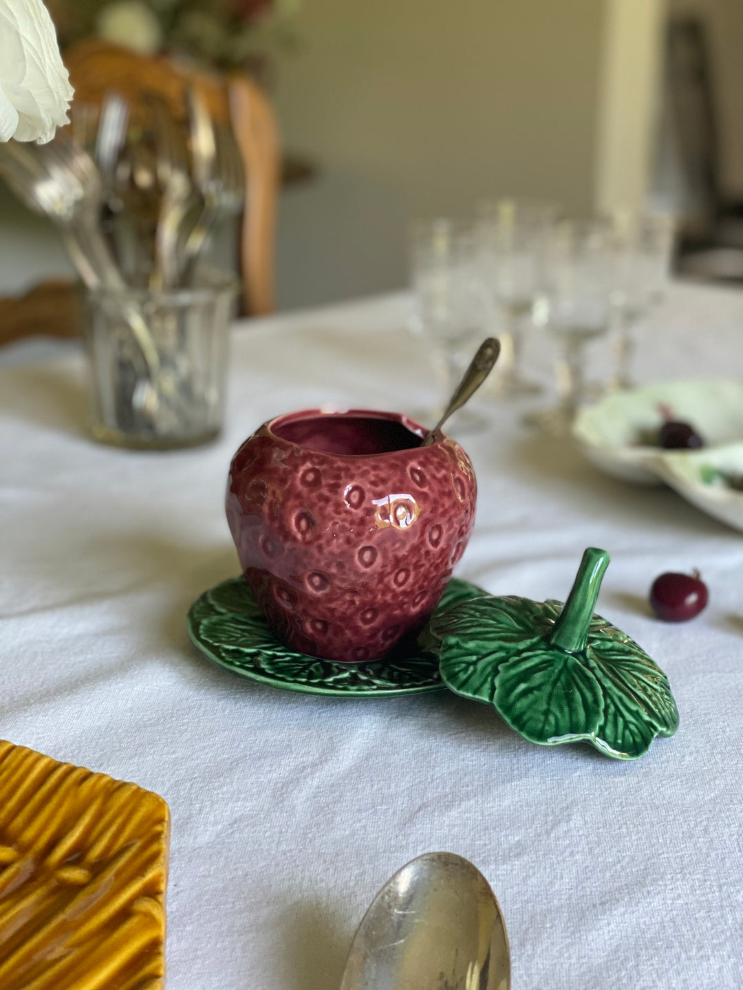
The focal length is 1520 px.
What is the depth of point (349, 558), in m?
0.578
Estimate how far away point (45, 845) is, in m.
0.515
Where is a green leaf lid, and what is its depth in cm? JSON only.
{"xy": [558, 669], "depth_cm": 56.6}
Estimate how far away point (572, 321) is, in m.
0.976
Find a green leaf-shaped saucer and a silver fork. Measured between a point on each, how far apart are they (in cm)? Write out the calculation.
Green leaf-shaped saucer: at (292, 669), depth ≈ 59.4 cm
Silver fork: at (211, 179), depth ≈ 94.4 cm
Difference in the image plane ≈ 27.3 cm
Depth difference = 94.4 − 59.4 = 35.0 cm
Distance = √(difference in the image plane² + depth difference²) = √(27.3² + 35.0²) = 44.4 cm
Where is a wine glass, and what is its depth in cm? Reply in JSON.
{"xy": [574, 309], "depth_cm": 97.2}
